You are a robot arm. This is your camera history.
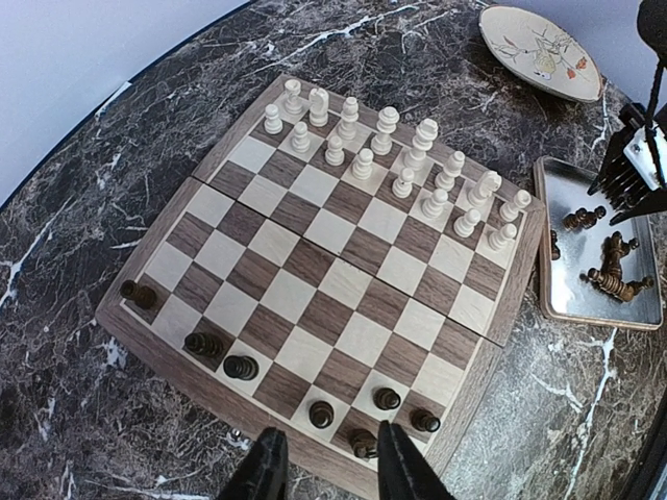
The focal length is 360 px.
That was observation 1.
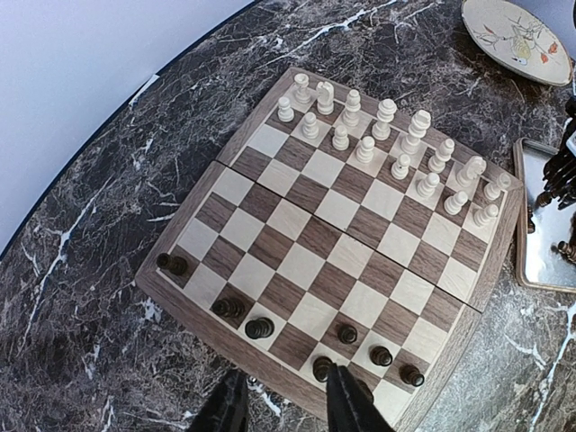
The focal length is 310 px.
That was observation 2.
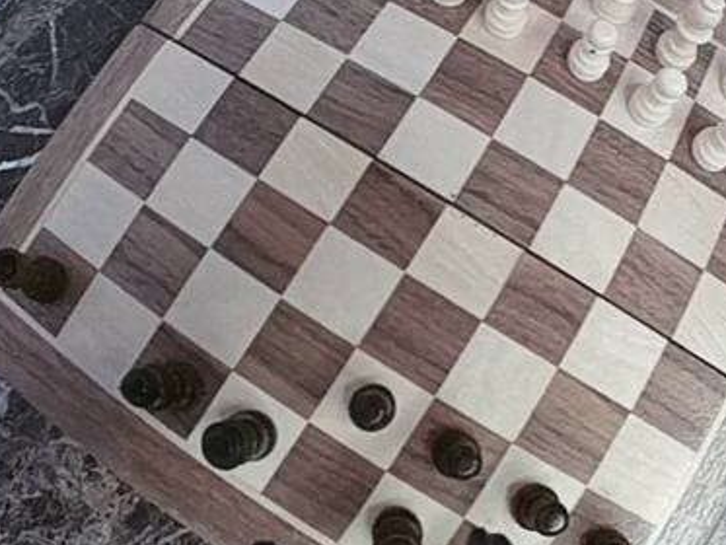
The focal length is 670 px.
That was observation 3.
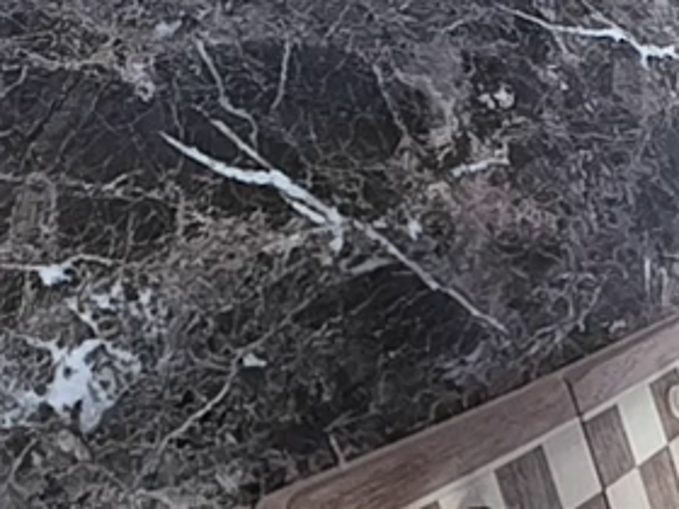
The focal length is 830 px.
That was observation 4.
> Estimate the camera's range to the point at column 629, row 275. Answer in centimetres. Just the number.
43.2
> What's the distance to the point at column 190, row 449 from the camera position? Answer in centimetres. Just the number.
26.2
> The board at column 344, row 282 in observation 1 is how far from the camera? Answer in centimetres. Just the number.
25.6
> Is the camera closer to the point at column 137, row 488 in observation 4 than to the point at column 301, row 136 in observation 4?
yes
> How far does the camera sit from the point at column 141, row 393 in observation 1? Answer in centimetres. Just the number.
24.7
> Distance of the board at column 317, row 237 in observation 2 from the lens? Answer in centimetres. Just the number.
26.0
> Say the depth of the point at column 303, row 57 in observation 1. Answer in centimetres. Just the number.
37.1
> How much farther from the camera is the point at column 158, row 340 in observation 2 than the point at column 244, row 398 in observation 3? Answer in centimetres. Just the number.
5.4
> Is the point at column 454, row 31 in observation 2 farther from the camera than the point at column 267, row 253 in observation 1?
yes
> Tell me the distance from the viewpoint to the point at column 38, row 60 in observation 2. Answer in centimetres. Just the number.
25.6
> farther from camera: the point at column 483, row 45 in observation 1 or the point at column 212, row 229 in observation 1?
point at column 483, row 45 in observation 1
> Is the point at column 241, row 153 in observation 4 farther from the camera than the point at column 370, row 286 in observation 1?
yes
